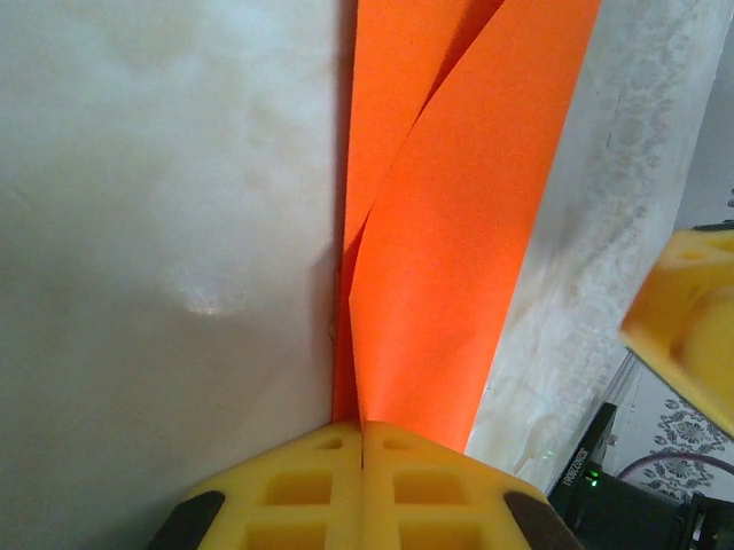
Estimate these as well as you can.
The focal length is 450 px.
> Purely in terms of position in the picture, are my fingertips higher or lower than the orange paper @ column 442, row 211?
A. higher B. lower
B. lower
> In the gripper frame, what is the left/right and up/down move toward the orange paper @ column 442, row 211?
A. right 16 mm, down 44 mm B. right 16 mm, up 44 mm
B. right 16 mm, up 44 mm
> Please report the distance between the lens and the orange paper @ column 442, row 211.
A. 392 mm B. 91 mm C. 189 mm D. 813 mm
B. 91 mm
